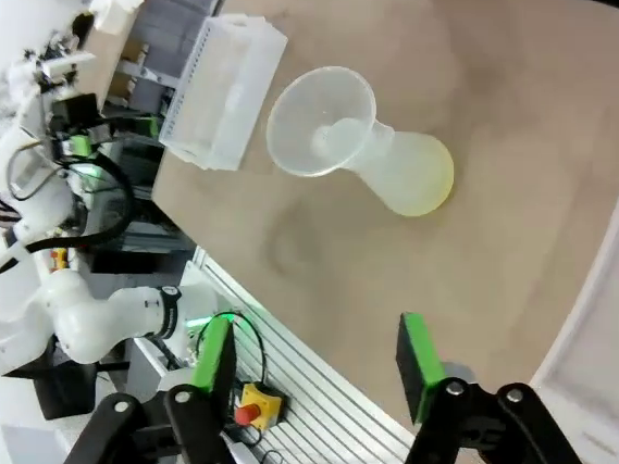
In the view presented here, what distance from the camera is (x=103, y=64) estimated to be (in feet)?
4.537

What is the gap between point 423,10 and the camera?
1.609 ft

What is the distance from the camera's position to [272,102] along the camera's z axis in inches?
26.53

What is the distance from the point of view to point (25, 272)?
2486 mm

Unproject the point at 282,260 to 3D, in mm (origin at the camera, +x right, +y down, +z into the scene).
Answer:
(-43, 45, 622)

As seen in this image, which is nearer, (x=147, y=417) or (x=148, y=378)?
(x=147, y=417)

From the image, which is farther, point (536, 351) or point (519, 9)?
point (519, 9)

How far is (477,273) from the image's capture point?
1.401 feet

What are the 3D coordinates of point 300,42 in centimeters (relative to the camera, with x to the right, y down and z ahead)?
(-1.4, -33.5, 64.2)

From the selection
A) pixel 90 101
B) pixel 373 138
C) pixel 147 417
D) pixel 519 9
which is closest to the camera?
pixel 147 417

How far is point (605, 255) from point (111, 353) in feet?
11.081

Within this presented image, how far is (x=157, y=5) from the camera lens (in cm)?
323.6

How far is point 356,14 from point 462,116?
10.48 inches

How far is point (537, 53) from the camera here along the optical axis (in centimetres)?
38.7

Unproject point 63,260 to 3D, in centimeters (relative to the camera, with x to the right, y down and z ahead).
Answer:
(-122.2, 14.1, 168.9)

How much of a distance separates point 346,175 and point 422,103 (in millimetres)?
149

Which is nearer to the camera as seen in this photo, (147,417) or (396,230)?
(147,417)

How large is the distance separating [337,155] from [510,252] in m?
0.224

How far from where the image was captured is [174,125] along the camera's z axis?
787 millimetres

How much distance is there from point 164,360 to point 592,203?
103.9 cm

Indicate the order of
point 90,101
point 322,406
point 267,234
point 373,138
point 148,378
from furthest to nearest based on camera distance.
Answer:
point 148,378
point 322,406
point 267,234
point 90,101
point 373,138

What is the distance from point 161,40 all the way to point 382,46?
323.1cm

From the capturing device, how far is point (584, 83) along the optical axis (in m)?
0.351
